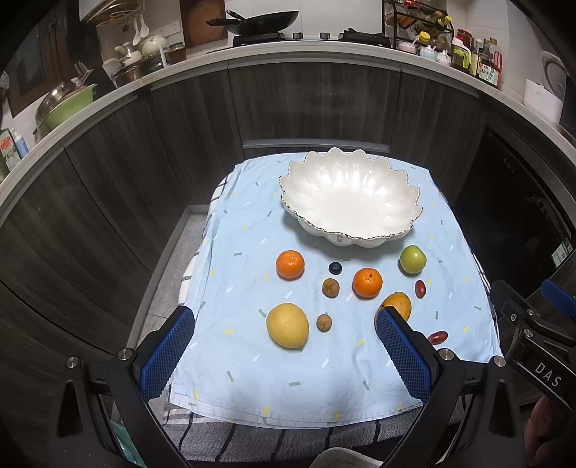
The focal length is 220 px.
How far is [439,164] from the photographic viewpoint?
734 millimetres

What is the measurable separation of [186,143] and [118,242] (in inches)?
19.42

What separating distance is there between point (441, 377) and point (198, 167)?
1.04 metres

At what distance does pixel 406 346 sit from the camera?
2.86 inches

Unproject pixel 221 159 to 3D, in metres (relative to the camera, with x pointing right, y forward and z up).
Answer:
(-0.271, 0.873, 0.366)

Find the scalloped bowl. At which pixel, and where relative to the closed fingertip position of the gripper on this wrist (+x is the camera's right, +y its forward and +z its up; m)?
[351,202], offset (0.142, 0.327, 0.128)

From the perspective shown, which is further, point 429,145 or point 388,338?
point 429,145

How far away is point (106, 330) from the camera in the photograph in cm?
53.7

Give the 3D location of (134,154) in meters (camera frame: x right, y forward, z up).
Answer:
(-0.572, 0.647, 0.342)

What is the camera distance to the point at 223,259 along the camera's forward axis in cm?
38.8

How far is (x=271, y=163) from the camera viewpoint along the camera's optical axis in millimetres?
575

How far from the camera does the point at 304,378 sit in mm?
257

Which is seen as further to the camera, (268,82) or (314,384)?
(268,82)

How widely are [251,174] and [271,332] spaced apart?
0.41 m

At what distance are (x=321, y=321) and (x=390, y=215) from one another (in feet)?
0.89

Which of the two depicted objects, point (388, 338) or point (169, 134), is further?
point (169, 134)

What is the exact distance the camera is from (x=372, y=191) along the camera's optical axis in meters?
0.47

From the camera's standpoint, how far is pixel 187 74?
0.56 meters
